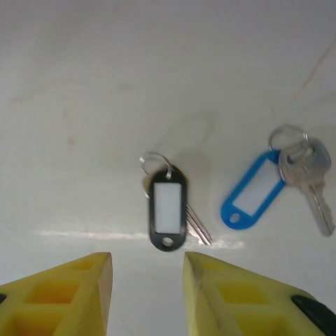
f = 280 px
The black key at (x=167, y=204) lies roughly 6.6 centimeters from the fingertips.
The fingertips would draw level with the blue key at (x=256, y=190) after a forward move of 5.7 centimeters.
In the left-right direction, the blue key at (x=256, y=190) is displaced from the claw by 5.8 centimeters to the right.
